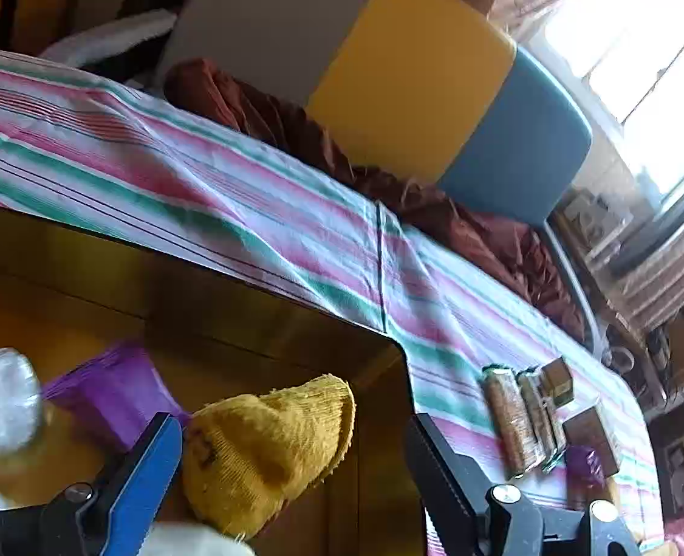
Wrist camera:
Could you estimate how far the surface at column 427, row 463 is from the camera, in centimeters? A rough figure will do.

9 cm

distance camera the surface at column 233, row 371
Give it in centimeters. A rough figure will do.

20 cm

How much further from the lens than the surface at column 217, row 444 is the surface at column 343, row 62, in centimeters? A rough figure will do.

64 cm

